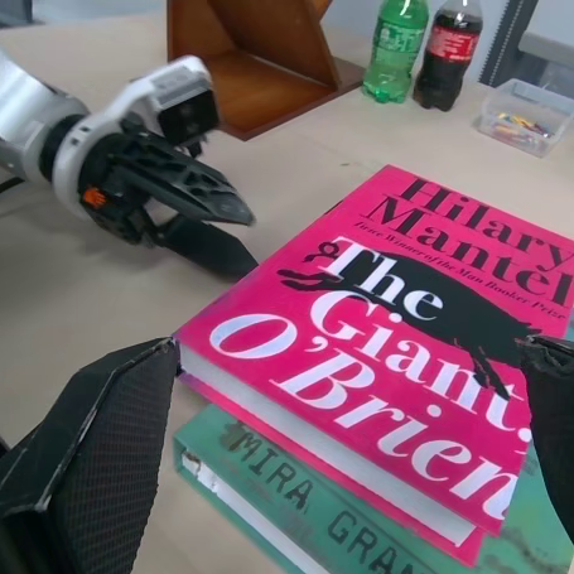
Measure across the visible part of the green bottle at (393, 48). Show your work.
True size ≈ 5.5 cm
Endpoints: (374, 44), (418, 55)
Size in the image = √((418 − 374)² + (55 − 44)²) = 45 px
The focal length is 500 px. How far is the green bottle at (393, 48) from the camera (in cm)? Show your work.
Depth = focal length × true size / size in the image = 500 × 5.5 / 45 = 61.1 cm
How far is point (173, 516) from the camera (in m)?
0.238
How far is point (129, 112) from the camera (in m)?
0.283
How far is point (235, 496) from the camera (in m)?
0.219
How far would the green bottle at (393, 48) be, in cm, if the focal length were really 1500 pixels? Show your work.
Depth = focal length × true size / size in the image = 1500 × 5.5 / 45 = 183.3 cm
